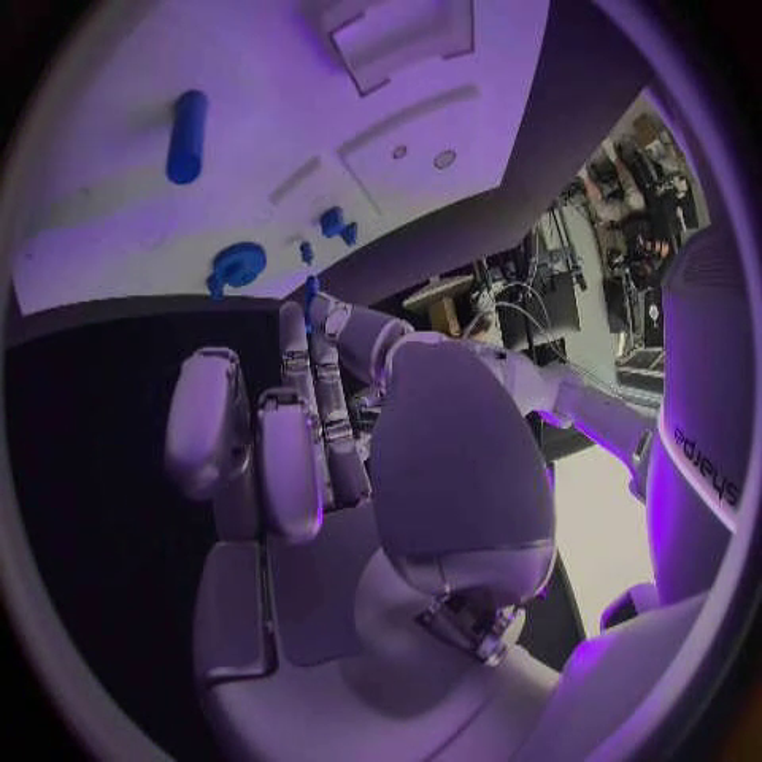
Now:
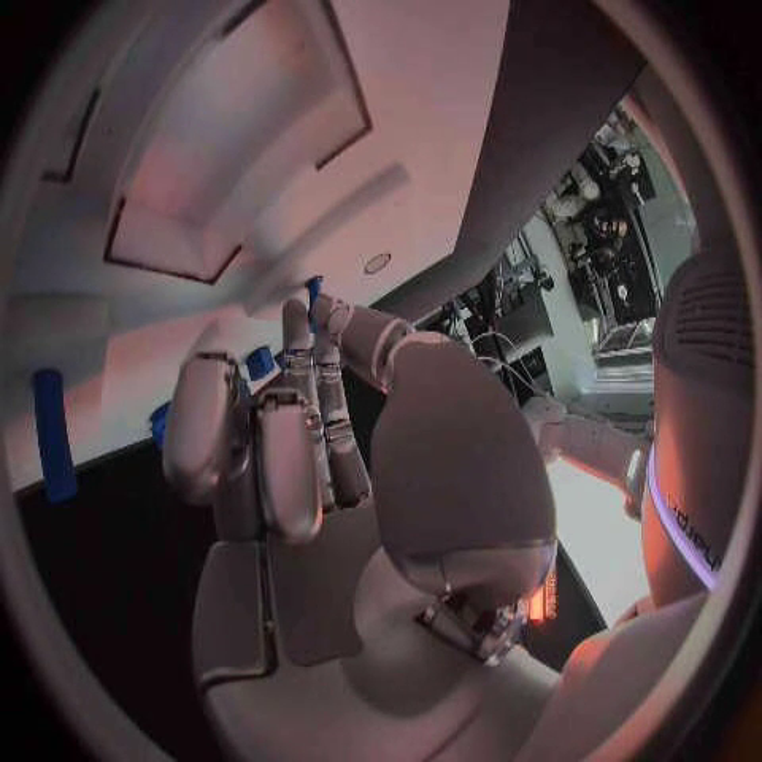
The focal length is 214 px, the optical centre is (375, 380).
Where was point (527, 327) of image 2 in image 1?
[556, 315]
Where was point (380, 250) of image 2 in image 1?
[449, 150]
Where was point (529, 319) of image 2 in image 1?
[558, 307]
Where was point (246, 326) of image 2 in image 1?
[337, 176]
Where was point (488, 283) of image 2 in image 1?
[524, 250]
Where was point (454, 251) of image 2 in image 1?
[501, 186]
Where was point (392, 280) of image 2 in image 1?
[448, 192]
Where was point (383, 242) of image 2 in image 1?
[453, 143]
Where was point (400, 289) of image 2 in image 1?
[451, 210]
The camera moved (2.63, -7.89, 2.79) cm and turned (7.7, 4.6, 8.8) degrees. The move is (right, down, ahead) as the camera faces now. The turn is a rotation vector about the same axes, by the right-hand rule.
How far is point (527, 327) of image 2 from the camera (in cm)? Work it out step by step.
Same point in image 1: (556, 315)
Lens distortion: too large to triangulate
Depth by eye: about 124.3 cm
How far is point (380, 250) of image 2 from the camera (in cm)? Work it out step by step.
Same point in image 1: (449, 150)
Lens distortion: too large to triangulate
Depth by eye: about 14.1 cm
